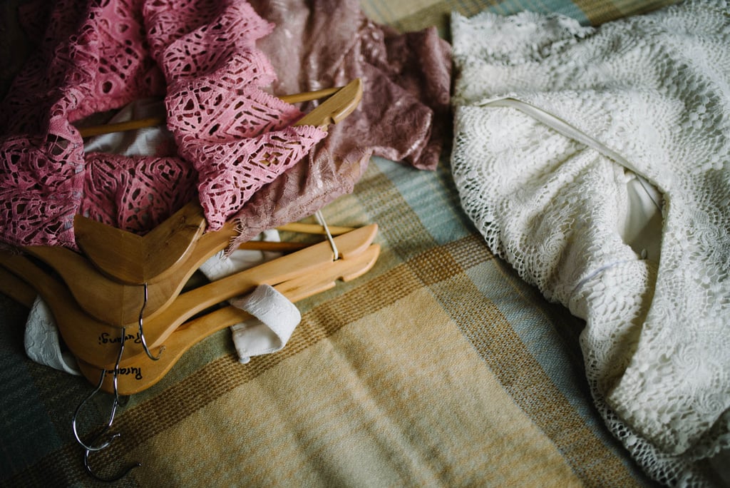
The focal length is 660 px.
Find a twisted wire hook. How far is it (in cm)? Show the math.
Position in the image: (113, 404)
Opposite edges: (87, 449), (125, 328)
Size in the image = sqrt((125 - 87)^2 + (449 - 328)^2) = 127 px
Actual size: about 9.4 cm
Distance from the camera = focal length * actual size / size in the image = 660 * 9.4 / 127 = 48.9 cm
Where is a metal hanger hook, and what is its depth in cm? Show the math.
Position in the image: (142, 330)
Opposite edges: (145, 282), (150, 359)
Size in the image = sqrt((150 - 145)^2 + (359 - 282)^2) = 77 px
Actual size: about 5.6 cm
Distance from the camera = focal length * actual size / size in the image = 660 * 5.6 / 77 = 48.0 cm
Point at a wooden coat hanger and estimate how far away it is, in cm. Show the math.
Position in the image: (220, 321)
Opposite edges: (93, 382), (378, 250)
Size in the image = sqrt((378 - 93)^2 + (382 - 250)^2) = 314 px
Actual size: about 24.7 cm
Distance from the camera = focal length * actual size / size in the image = 660 * 24.7 / 314 = 51.9 cm
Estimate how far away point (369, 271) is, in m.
0.566
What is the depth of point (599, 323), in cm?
48.7
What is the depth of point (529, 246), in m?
0.546
